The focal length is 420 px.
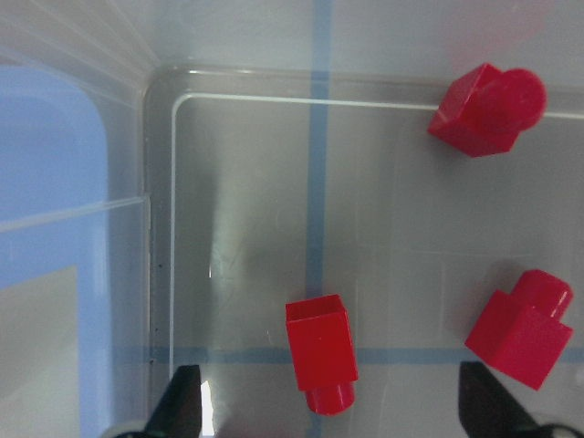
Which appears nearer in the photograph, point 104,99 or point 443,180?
point 104,99

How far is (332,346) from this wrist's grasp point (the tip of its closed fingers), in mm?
48

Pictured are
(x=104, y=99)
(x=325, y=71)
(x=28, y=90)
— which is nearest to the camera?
(x=28, y=90)

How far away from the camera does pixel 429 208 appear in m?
0.24

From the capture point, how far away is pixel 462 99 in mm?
200

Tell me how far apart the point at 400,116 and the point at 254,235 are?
10.5cm

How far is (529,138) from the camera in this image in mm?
238

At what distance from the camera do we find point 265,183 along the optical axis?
0.778 ft

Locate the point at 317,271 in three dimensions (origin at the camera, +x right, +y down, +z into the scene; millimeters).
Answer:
(13, 29, 244)

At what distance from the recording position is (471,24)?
0.596 feet

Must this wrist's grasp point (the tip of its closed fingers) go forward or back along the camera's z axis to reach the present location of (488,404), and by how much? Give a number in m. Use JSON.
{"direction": "back", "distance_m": 0.037}

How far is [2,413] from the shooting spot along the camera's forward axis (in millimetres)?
127

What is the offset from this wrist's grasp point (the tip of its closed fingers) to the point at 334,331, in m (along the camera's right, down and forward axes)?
(0.007, -0.003, 0.047)

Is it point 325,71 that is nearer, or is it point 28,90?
point 28,90

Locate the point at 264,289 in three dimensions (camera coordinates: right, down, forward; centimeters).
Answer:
(-1.7, 4.0, 24.4)

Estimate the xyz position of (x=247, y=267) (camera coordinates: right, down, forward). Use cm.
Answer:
(-2.7, 2.7, 24.2)

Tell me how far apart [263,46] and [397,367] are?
19.4cm

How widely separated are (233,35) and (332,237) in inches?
4.63

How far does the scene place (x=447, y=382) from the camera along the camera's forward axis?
0.25 meters

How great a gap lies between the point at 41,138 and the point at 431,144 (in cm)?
18.9

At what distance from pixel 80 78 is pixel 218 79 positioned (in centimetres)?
7.4

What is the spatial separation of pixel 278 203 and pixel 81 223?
10.1cm

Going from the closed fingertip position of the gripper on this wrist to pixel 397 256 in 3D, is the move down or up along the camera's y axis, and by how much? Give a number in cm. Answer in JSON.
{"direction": "up", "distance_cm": 3.7}

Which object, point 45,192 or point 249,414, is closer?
point 45,192

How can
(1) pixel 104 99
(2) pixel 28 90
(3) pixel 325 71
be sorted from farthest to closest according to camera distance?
(3) pixel 325 71 → (1) pixel 104 99 → (2) pixel 28 90

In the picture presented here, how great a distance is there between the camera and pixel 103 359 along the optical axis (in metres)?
0.20

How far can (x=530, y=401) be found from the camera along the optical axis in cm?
25.7
